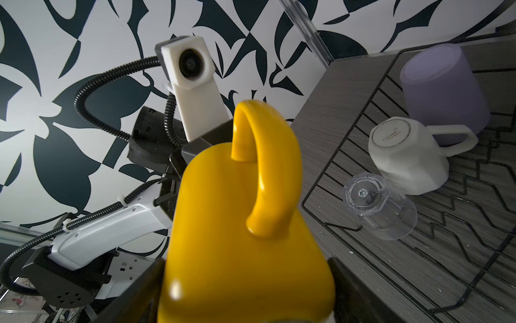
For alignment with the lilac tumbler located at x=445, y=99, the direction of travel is right.
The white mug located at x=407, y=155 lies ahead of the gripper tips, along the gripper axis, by fifteen centimetres.
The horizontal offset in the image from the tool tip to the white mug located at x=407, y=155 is twenty-one centimetres right.
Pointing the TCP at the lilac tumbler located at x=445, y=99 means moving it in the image up.
